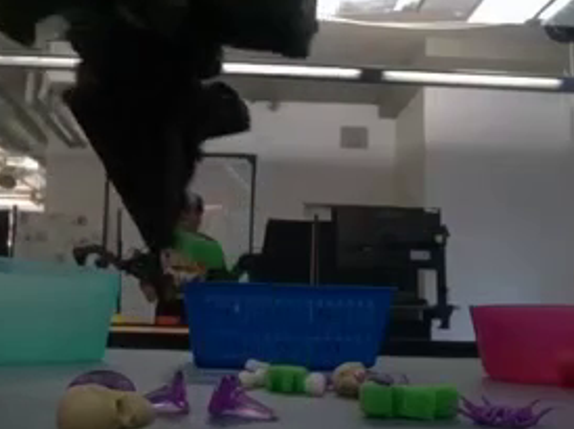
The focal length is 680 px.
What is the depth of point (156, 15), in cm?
25.8
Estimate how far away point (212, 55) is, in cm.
34.4
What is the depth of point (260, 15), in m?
0.302
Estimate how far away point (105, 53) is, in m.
0.289
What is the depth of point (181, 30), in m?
0.316
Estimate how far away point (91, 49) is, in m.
0.291
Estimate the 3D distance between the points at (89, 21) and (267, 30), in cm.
8.7
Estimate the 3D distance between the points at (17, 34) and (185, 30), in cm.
8.1
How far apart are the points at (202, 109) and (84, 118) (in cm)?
5.7
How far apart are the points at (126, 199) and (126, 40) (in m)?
0.069
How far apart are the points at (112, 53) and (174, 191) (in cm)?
6.9
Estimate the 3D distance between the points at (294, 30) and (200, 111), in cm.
5.8
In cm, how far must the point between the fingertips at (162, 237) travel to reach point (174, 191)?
2.3
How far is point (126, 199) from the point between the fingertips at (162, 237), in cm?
2.4
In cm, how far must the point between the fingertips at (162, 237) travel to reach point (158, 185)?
2.6
